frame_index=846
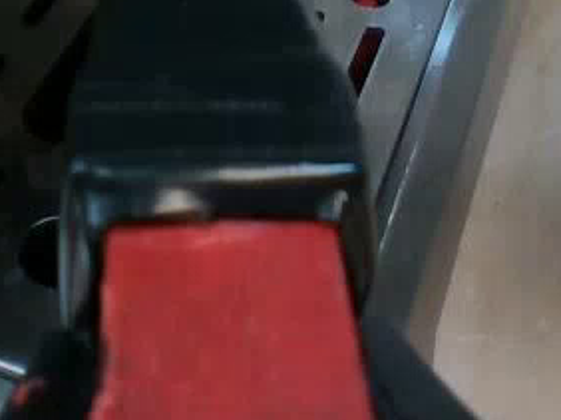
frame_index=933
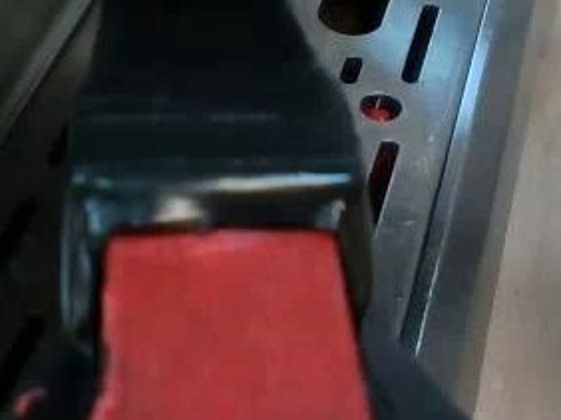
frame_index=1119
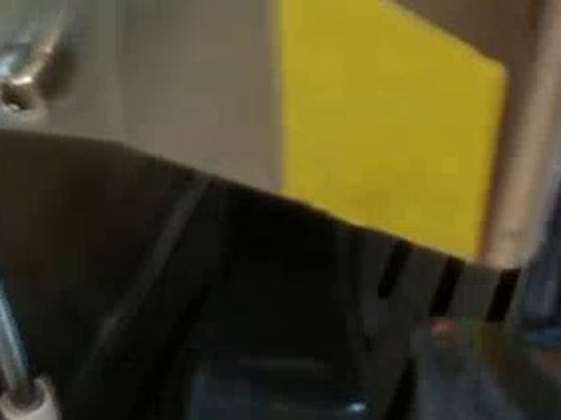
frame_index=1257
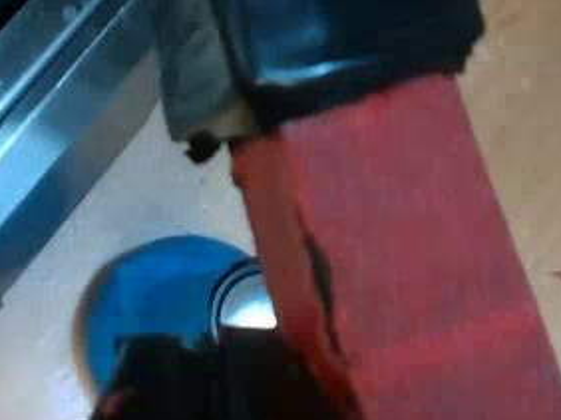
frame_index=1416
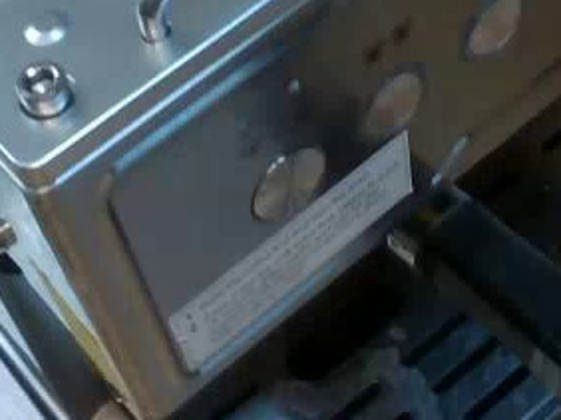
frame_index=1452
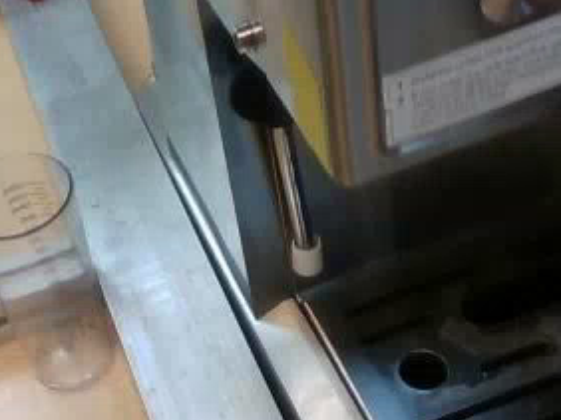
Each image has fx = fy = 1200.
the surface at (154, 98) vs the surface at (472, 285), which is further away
The surface at (154, 98).
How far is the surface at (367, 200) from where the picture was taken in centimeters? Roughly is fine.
Approx. 50 centimetres.
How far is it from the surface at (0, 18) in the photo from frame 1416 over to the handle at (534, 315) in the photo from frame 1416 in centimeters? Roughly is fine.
Approx. 16 centimetres.
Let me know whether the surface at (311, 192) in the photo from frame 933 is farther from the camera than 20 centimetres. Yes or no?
No.
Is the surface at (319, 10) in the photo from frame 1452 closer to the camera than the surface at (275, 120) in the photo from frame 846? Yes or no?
No.
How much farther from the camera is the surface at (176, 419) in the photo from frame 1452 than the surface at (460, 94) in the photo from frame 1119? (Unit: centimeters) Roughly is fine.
36 centimetres.
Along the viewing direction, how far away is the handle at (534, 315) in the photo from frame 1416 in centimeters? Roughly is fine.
Approx. 32 centimetres.
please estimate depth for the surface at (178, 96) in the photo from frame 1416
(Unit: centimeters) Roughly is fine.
Approx. 21 centimetres.
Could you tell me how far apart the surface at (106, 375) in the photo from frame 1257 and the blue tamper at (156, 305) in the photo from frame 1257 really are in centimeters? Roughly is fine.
Approx. 2 centimetres.
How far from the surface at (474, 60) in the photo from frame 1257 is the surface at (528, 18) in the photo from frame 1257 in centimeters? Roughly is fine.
Approx. 2 centimetres.
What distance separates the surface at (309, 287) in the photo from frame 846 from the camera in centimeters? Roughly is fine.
Approx. 10 centimetres.
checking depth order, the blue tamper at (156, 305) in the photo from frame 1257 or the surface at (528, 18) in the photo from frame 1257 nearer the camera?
The blue tamper at (156, 305) in the photo from frame 1257.
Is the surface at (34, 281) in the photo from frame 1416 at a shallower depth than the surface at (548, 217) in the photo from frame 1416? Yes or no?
Yes.
